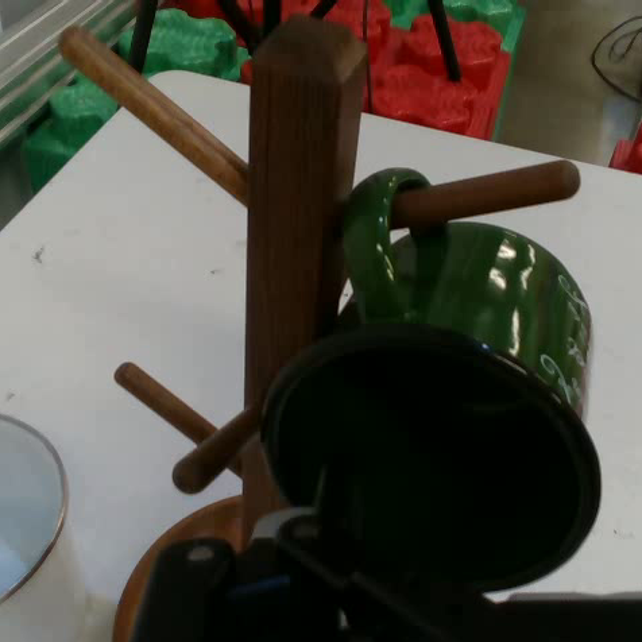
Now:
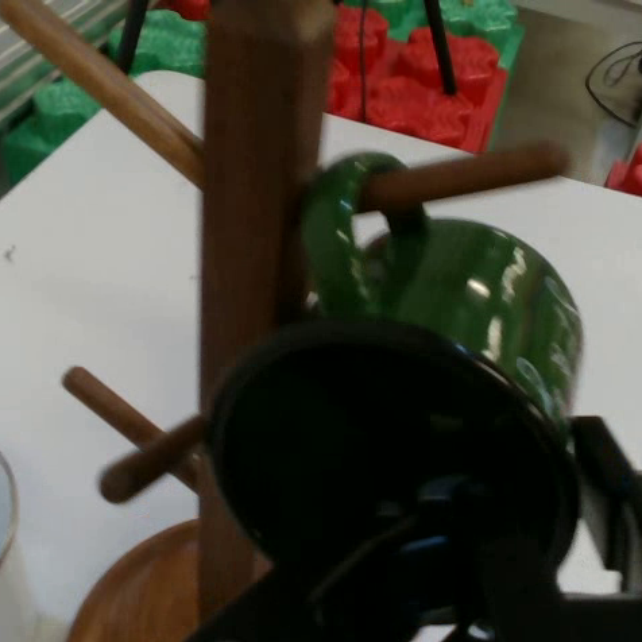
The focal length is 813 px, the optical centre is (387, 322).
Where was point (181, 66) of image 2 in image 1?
[190, 64]
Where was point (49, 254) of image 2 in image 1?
[76, 254]
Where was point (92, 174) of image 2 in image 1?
[112, 175]
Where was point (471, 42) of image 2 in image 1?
[473, 27]
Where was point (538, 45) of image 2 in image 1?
[542, 22]
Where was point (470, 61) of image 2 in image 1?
[472, 46]
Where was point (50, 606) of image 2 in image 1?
[98, 585]
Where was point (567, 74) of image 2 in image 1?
[571, 51]
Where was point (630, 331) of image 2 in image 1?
[637, 308]
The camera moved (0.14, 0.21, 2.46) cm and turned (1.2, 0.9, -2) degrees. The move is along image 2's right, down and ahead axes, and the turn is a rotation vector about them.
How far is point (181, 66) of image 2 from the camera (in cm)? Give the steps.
Same point in image 1: (190, 64)
Lens distortion: small
Without the rotation = (190, 64) rotated by (-1.2, -0.9, 2) degrees = (187, 75)
Shift in y = 75 - 66 = 9 px, too small to triangulate
Depth ≈ 92.2 cm
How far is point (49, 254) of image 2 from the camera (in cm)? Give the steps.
Same point in image 1: (76, 254)
Lens distortion: small
Without the rotation = (76, 254) rotated by (-1.2, -0.9, 2) degrees = (64, 260)
Shift in x = 64 - 49 = 15 px
Pixels from centre = 64 - 387 = -323 px
Depth = (focal length · move right - pixels from centre · move ahead) / shift = (813 · 0.14 - (-323) · 2.46) / 15 = (113.82 - (-794.58)) / 15 = 908.4 / 15 = 60.6 cm
